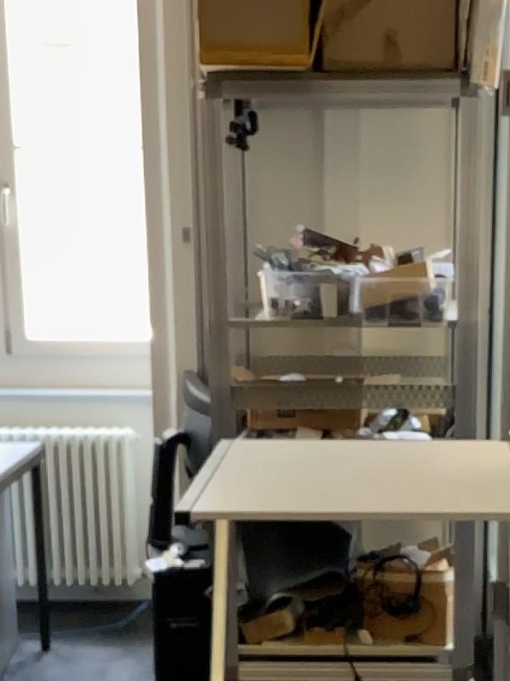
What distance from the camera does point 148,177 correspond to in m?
4.78

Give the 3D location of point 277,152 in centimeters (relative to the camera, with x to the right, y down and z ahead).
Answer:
(8, -62, 471)

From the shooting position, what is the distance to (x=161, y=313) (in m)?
4.79

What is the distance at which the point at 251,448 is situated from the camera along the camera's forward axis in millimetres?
2503

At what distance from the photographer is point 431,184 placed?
4520mm

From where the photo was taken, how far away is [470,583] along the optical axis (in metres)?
4.08

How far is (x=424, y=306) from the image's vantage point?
397 centimetres

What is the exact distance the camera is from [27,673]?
179 inches

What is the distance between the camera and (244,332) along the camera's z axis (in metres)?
4.21

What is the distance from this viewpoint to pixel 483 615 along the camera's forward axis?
13.4 ft
